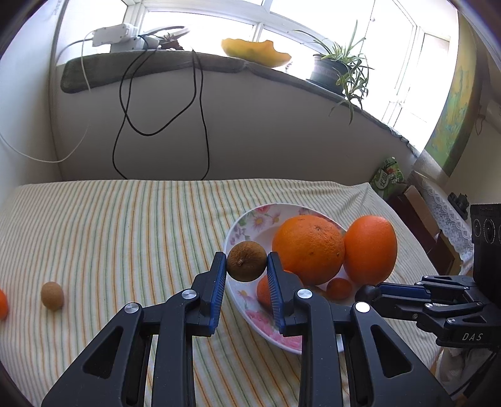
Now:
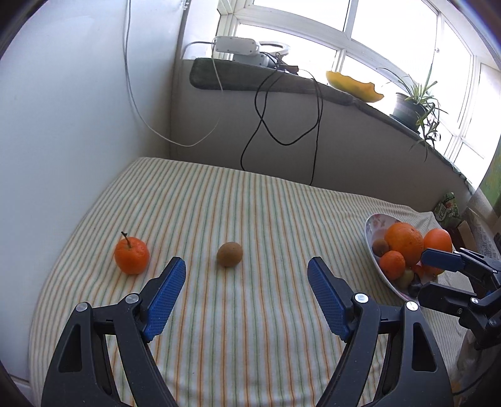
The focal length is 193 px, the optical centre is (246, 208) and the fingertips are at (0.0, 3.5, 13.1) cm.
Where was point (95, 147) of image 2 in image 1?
out of view
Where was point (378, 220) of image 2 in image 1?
[266, 216]
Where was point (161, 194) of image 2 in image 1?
[19, 228]
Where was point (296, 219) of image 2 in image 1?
[134, 236]
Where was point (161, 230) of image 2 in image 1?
[14, 270]
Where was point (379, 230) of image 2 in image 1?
[268, 231]
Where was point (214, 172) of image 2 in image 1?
[65, 189]
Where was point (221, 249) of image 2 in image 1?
[42, 292]
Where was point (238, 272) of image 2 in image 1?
[64, 315]
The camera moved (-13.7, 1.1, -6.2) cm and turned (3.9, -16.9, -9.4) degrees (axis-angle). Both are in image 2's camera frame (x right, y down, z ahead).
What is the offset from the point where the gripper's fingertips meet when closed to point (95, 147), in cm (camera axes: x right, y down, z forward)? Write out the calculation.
Match in image 1: out of view, so can't triangulate
Estimated depth ≈ 19.5 cm
Right of the camera ≈ -20.8 cm
Down from the camera ≈ -8.4 cm
From the fingertips = (right, down, depth) − fingertips = (-20.8, -8.4, 19.5) − (0.0, 3.5, 13.1) = (-20.8, -11.9, 6.4) cm
If I closed now, would that point be between the fingertips? no
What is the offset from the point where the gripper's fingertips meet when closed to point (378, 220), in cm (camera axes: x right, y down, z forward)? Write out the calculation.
Match in image 1: (266, 216)
Lens distortion: too large to triangulate
Estimated depth ≈ 26.4 cm
Right of the camera ≈ 21.8 cm
Down from the camera ≈ 2.0 cm
From the fingertips = (right, down, depth) − fingertips = (21.8, 2.0, 26.4) − (0.0, 3.5, 13.1) = (21.8, -1.5, 13.3) cm
If I closed now, would that point be between the fingertips? no
